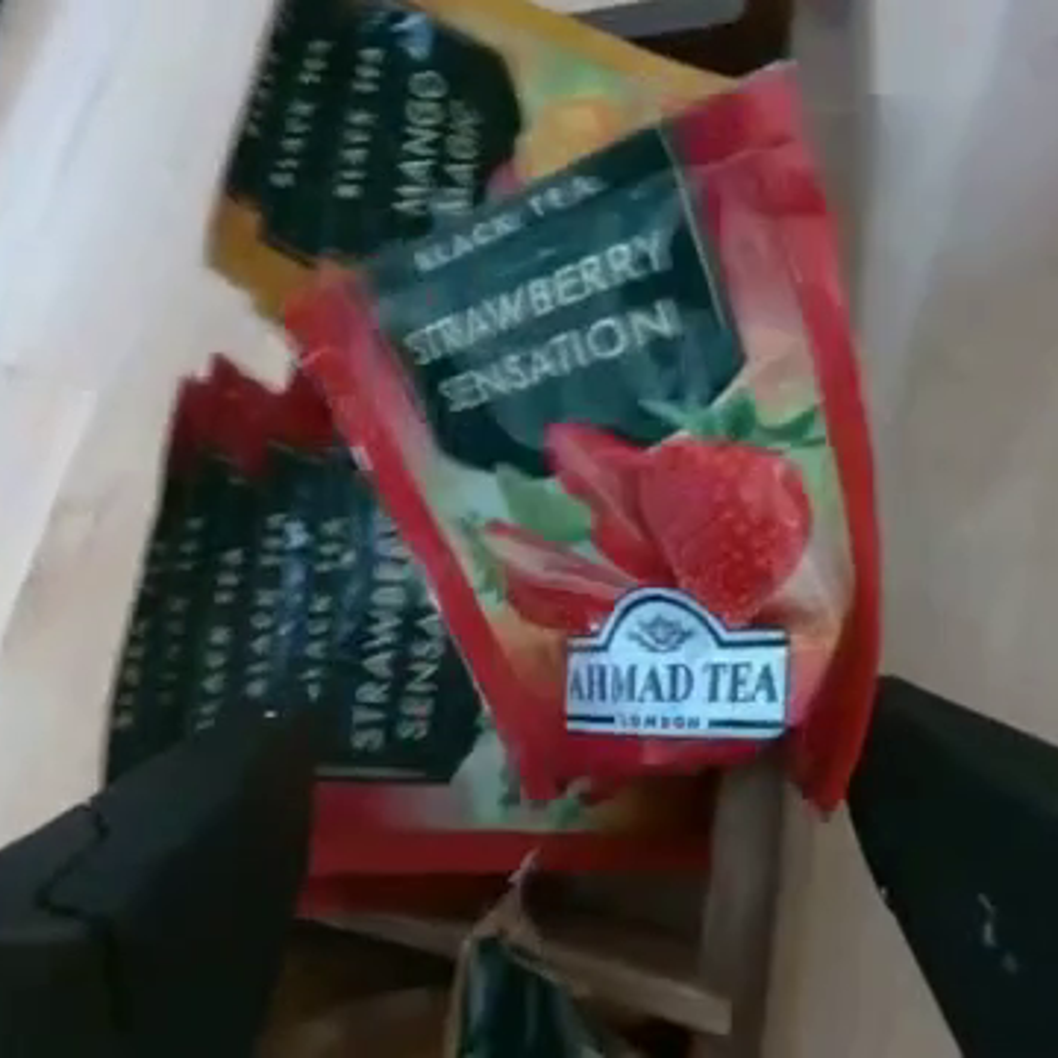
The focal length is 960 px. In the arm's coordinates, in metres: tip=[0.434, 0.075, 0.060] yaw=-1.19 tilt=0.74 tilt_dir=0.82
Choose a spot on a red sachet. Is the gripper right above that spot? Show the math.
Red sachet: pixel (621, 468)
Spot straight below the gripper: (568, 703)
Error right in the picture ≈ 0.011 m
Error up in the picture ≈ 0.022 m
Picture right, in the arm's axes = (cos(yaw), sin(yaw)) = (cos(-1.19), sin(-1.19)) = (0.372, -0.928)
Picture up, in the arm's axes = (-sin(yaw), cos(yaw)) = (0.928, 0.372)
Move = error right * picture right + error up * picture up = 0.011 * (0.372, -0.928) + 0.022 * (0.928, 0.372) = (0.025, -0.002) m
Goal = tip + move = (0.434, 0.075) + (0.025, -0.002) = (0.459, 0.073) m
Length of the move = sqrt(0.025^2 + (-0.002)^2) = 0.025 m
Lined up (within 0.02 m)? 0.025 >= 0.02, so no
